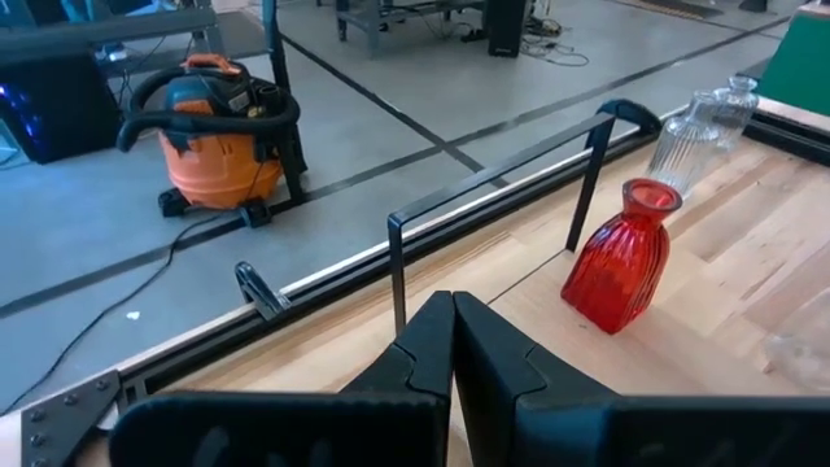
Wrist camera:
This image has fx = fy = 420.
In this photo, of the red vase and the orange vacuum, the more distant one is the orange vacuum.
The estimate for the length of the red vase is 11.5 cm.
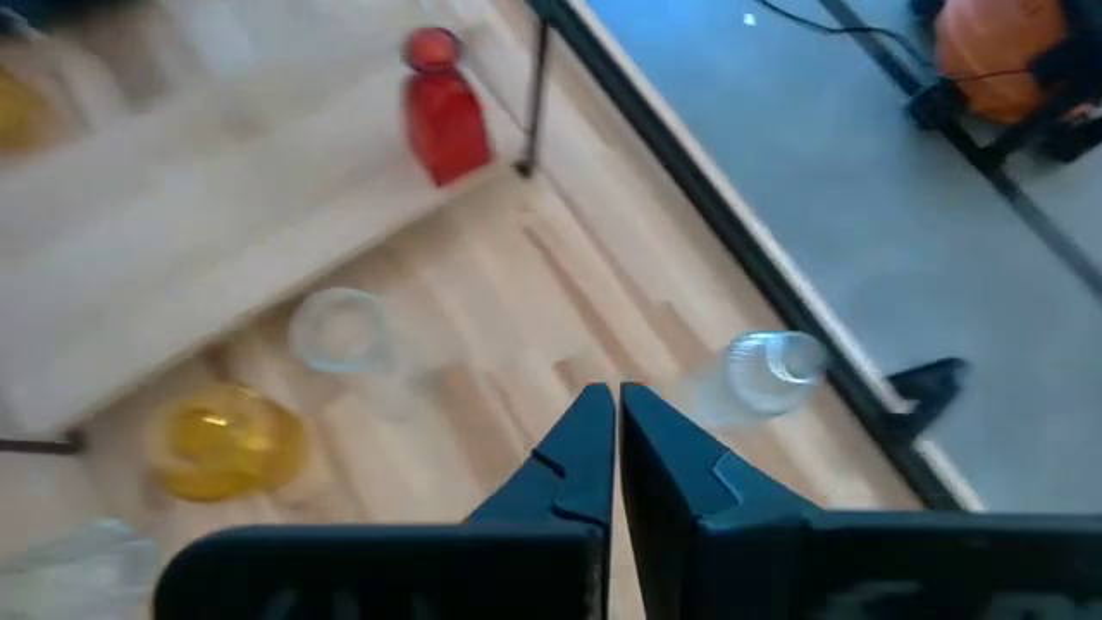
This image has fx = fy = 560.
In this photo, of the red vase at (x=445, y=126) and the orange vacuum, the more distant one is the orange vacuum.
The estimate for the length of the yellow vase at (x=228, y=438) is 9.9 cm.
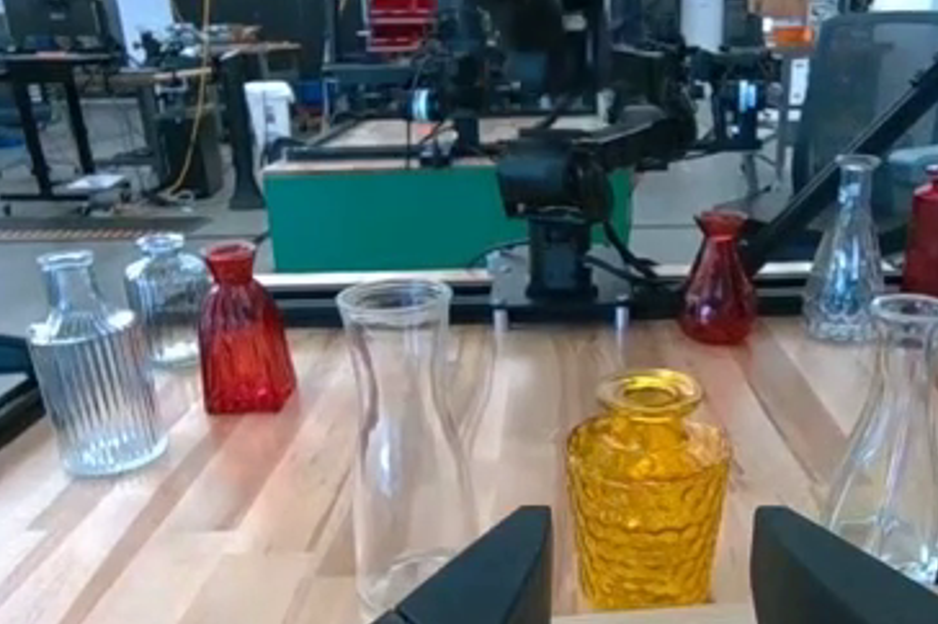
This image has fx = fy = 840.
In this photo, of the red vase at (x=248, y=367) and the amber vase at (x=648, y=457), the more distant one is the red vase.
